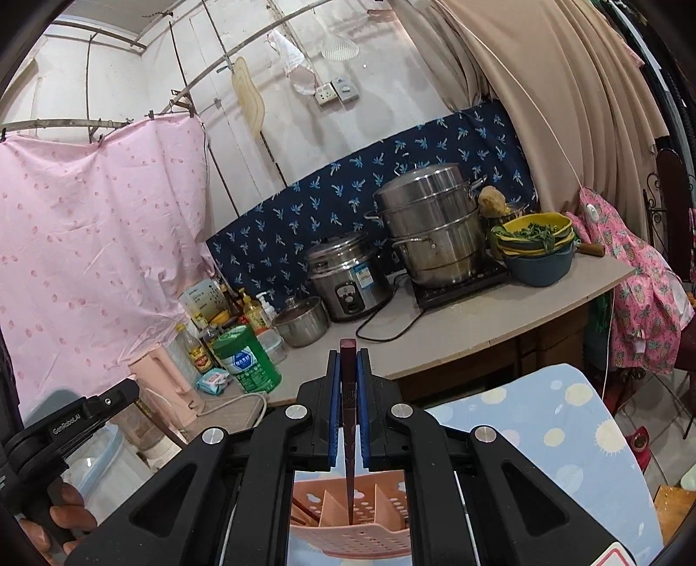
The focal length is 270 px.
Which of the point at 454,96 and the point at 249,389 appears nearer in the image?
the point at 249,389

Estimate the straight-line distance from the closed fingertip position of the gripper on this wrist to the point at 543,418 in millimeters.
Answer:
386

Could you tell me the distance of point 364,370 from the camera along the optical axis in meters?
0.103

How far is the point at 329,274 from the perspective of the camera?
838 mm

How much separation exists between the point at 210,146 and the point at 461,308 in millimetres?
1318

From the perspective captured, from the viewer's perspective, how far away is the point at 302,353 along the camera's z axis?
0.838 m

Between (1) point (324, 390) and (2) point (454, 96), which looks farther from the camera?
(2) point (454, 96)

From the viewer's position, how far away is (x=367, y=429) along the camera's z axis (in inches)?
2.85

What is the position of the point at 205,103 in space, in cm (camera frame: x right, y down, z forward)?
(-74.2, -96.9, 97.8)

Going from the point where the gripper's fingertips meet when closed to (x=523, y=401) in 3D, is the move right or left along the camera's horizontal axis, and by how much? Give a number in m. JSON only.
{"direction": "right", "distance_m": 0.294}

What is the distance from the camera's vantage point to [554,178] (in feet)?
2.346

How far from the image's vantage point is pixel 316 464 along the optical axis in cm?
6.4

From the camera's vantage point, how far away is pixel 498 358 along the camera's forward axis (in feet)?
2.111

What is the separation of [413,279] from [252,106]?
859 millimetres

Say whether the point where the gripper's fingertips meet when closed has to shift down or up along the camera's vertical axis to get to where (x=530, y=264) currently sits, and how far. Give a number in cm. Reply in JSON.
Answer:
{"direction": "up", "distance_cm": 10.7}

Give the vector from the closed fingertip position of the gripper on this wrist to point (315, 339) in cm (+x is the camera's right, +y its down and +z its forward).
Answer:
(-11.4, 12.0, 75.3)

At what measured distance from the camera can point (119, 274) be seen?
65.9 centimetres

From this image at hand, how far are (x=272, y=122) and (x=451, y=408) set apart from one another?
1264mm

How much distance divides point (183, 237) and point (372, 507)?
1.136 m

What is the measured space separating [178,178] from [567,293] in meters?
1.456

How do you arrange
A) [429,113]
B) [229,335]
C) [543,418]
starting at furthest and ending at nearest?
[429,113], [229,335], [543,418]

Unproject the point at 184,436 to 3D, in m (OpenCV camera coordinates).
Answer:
(-0.450, 0.391, 0.556)

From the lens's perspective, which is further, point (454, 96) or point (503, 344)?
point (454, 96)

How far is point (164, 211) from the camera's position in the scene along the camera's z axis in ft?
2.858

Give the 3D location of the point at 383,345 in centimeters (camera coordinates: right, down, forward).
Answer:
(8.8, 13.7, 68.1)

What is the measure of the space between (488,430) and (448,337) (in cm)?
56.4

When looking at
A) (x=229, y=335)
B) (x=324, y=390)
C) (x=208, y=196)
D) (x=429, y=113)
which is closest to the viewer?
(x=324, y=390)
